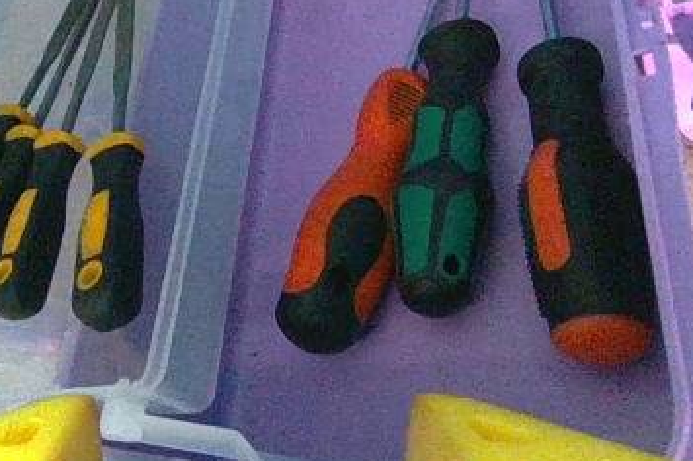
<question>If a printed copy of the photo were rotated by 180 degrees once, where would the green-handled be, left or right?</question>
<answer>Left</answer>
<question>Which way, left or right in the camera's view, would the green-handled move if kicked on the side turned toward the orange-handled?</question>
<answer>Right</answer>
